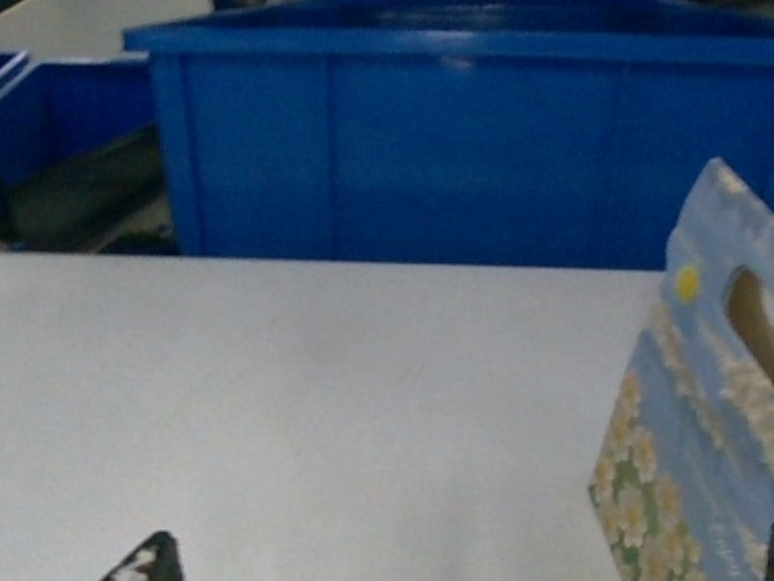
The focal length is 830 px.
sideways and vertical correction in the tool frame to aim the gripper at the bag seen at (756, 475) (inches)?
3.6 right, 2.9 down
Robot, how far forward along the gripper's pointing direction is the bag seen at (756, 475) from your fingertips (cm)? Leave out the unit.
11.0
